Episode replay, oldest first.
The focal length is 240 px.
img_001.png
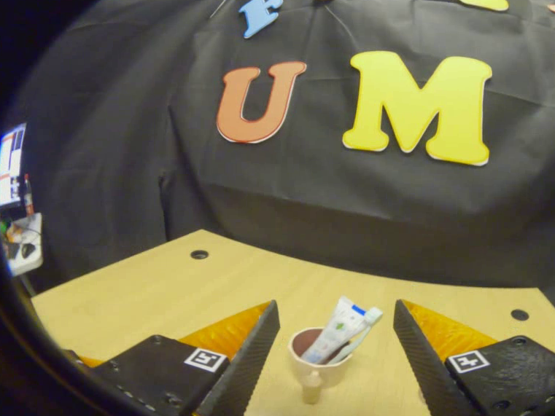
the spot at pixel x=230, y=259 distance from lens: 26.2 inches
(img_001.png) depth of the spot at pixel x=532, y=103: 9.3 inches
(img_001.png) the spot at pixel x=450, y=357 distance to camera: 2.2 inches
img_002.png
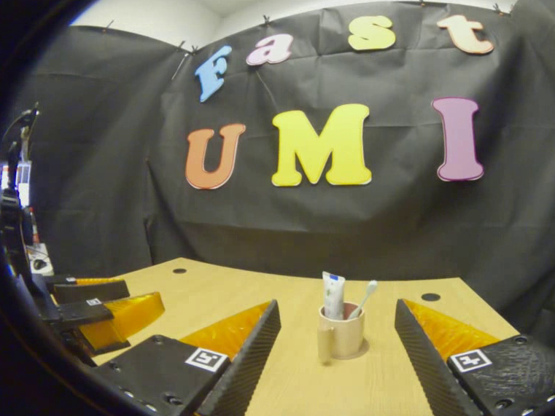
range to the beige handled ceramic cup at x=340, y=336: 12.3 inches
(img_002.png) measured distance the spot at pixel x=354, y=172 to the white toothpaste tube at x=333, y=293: 19.7 inches
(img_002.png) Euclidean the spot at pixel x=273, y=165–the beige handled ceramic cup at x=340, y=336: 27.7 inches
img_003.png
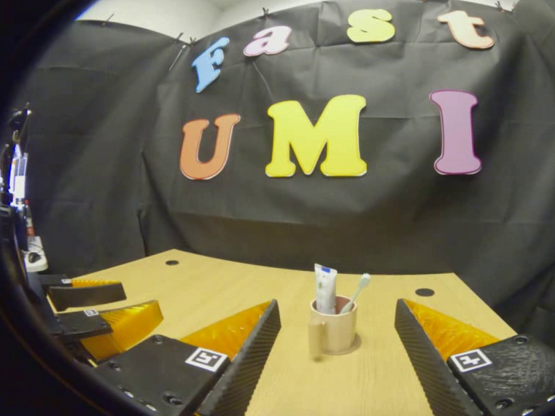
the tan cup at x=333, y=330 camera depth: 12.3 inches
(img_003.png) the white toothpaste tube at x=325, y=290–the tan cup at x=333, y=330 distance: 3.1 inches
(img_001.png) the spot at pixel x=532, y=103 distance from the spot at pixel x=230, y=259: 36.8 inches
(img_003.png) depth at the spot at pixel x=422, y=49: 21.4 inches
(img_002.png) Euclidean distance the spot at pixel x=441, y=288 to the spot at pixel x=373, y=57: 37.7 inches
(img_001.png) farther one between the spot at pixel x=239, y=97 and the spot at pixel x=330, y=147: the spot at pixel x=239, y=97
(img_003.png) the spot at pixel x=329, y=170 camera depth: 29.2 inches
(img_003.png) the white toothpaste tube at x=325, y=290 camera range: 13.0 inches
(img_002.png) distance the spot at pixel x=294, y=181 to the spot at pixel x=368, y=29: 32.2 inches
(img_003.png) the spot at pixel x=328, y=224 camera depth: 29.6 inches
